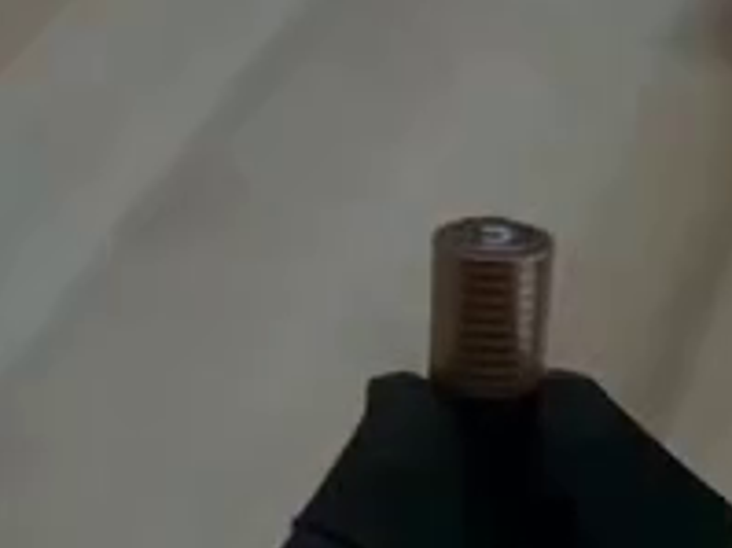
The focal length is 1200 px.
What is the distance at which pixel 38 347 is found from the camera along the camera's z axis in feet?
0.842

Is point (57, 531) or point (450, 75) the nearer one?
point (57, 531)

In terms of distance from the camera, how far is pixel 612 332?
31.0cm

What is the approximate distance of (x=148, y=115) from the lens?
28.9cm

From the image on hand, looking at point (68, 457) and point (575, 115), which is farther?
point (575, 115)

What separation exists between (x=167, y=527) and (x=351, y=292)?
2.83 inches

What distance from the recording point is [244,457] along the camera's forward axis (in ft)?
0.861

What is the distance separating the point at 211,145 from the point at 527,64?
3.92 inches

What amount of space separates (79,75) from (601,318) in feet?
0.476

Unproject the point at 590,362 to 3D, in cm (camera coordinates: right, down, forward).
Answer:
(5.6, 2.2, 30.4)

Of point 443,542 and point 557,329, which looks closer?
point 443,542

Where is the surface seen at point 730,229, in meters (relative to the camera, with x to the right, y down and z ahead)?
(0.103, -0.013, 0.339)

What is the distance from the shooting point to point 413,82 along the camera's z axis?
0.321m

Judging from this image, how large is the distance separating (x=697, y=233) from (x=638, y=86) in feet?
0.158

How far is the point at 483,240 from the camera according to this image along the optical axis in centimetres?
10.2

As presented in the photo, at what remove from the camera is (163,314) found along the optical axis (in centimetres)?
26.9

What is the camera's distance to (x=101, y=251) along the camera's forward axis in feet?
0.888

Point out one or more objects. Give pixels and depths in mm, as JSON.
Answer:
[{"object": "small copper-coloured battery", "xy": [494, 292], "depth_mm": 99}]
